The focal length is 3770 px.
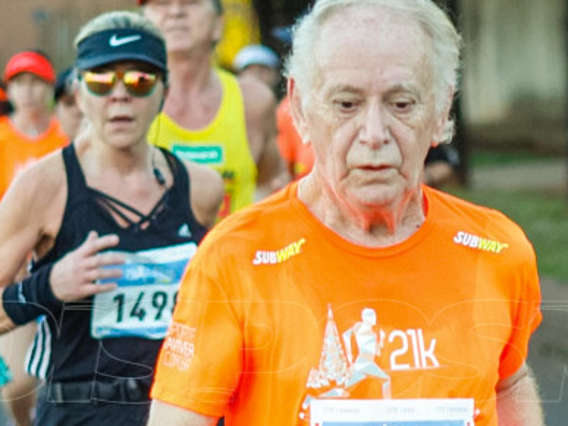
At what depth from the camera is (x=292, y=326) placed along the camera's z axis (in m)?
5.77

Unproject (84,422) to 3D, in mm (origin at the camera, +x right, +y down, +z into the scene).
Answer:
(-480, 502, 9056)

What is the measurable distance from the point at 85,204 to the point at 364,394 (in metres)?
3.39

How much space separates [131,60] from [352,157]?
3.45 meters

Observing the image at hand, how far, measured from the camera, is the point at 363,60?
18.9 feet

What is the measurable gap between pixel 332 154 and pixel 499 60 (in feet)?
182

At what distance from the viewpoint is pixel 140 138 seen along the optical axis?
925 cm

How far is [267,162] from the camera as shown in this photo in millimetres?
12078

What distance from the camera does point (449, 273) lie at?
596 cm

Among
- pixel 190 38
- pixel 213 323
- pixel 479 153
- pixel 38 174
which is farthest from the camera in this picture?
pixel 479 153

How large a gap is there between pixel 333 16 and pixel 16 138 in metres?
12.6

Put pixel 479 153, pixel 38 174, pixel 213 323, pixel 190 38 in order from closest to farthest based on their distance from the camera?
pixel 213 323 → pixel 38 174 → pixel 190 38 → pixel 479 153

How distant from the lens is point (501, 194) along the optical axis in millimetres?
40553

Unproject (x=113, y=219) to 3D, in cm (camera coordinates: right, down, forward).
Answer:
(-41, 2, 909)

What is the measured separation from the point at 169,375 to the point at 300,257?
27 centimetres

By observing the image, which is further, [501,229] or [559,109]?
[559,109]

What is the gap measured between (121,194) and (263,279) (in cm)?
338

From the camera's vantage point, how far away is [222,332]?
5759mm

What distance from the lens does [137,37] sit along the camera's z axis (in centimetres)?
923

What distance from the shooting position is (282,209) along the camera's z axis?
595 centimetres

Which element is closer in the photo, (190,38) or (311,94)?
(311,94)

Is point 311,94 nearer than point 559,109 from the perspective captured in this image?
Yes

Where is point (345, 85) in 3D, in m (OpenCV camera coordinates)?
(0.09, -0.19, 5.78)
